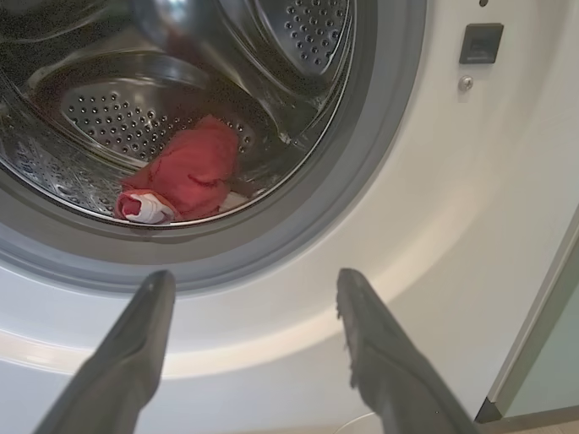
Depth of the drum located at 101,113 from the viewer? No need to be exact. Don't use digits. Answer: fifty-three centimetres
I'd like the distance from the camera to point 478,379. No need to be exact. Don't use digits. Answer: forty-two centimetres
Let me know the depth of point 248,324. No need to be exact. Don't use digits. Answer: thirty-five centimetres
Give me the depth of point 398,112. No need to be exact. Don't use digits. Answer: twenty-seven centimetres
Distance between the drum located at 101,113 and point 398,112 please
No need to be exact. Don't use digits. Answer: forty-two centimetres
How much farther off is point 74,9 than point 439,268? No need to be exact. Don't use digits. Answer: fifteen centimetres
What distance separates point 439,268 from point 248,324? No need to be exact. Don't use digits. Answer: sixteen centimetres
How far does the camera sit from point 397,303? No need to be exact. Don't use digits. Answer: thirty-three centimetres
